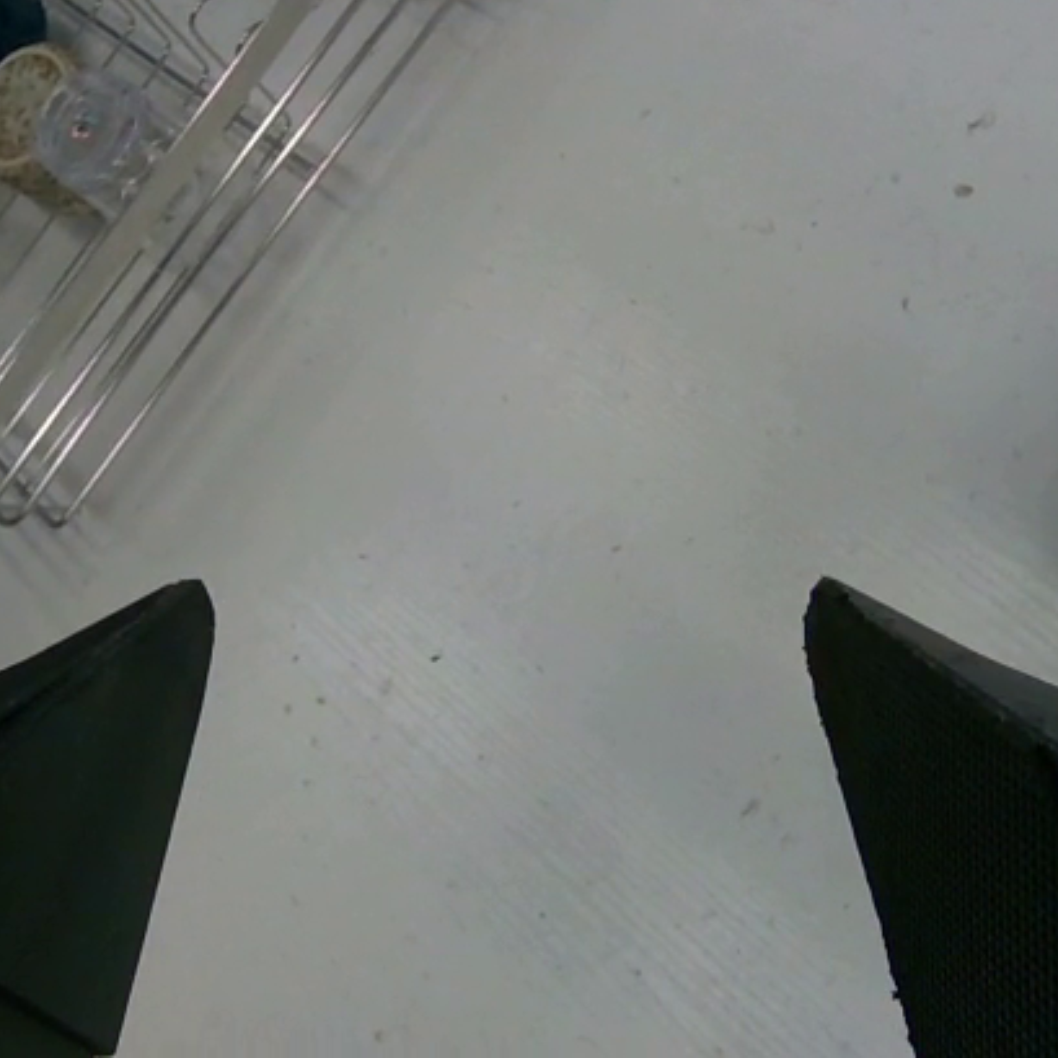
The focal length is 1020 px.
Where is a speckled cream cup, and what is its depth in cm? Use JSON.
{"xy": [11, 99], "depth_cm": 45.3}
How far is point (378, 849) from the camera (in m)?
0.39
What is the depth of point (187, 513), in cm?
44.9
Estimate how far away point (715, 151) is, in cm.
40.5
